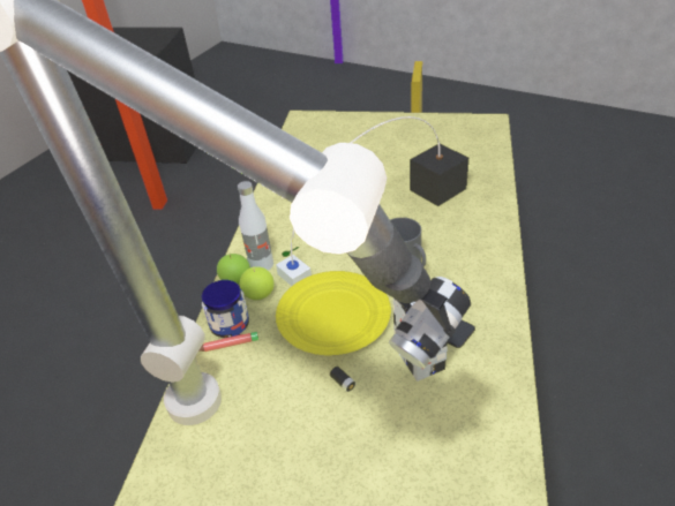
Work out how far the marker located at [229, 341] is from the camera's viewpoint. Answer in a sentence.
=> It's about 1.26 m away.
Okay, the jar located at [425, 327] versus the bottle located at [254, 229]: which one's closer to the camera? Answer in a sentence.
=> The jar is nearer.
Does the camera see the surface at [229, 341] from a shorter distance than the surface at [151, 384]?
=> yes
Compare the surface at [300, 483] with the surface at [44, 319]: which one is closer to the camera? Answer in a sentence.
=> The nearer one is the surface at [300, 483].
